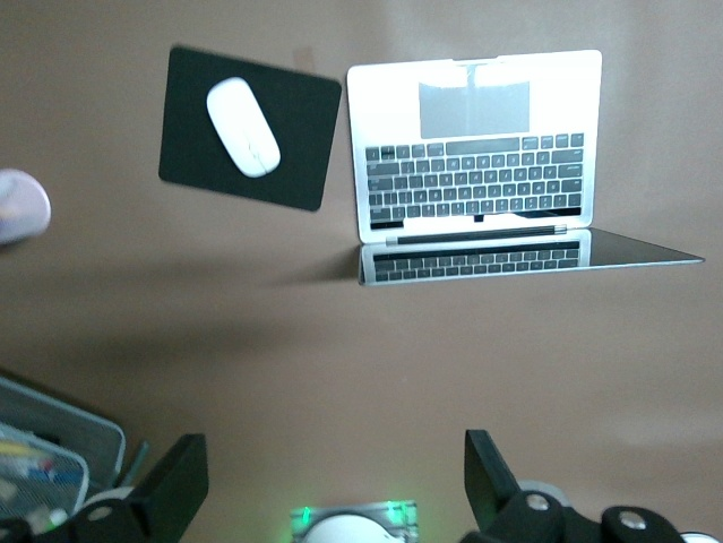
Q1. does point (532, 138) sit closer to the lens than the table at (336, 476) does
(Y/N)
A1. Y.

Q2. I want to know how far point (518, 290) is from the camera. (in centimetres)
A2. 59.2 centimetres.

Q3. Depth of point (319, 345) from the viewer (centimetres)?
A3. 61.0 centimetres.

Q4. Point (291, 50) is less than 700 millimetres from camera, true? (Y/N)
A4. Y.

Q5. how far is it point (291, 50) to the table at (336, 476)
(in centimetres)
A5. 59.4 centimetres.

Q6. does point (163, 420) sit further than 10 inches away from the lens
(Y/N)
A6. Y.

